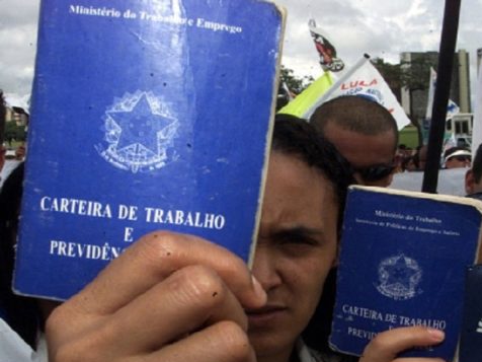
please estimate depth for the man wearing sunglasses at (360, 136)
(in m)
I'd say 2.43 m.
